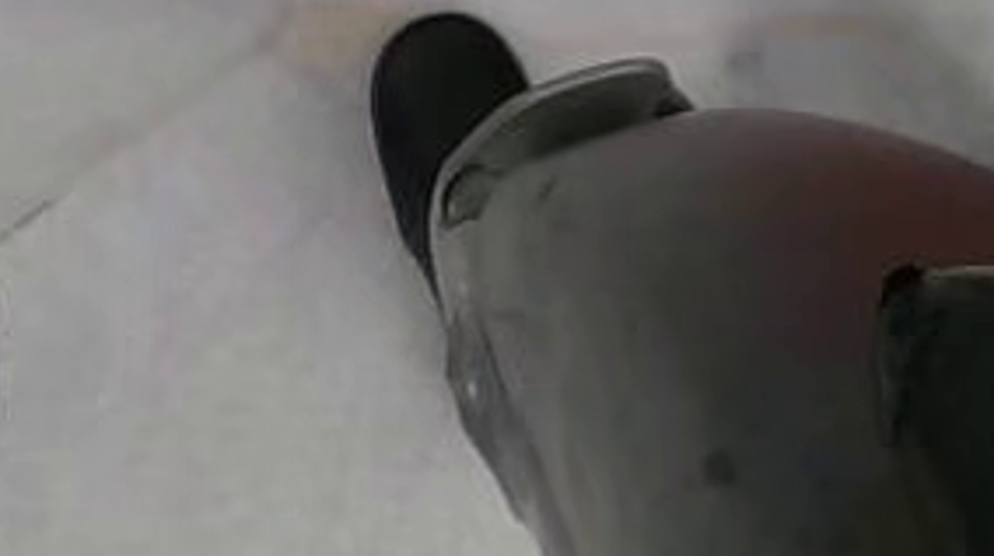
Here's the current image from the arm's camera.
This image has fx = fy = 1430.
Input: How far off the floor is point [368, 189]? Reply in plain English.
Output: Relative to the floor, the height of point [368, 189] is 0.0in.
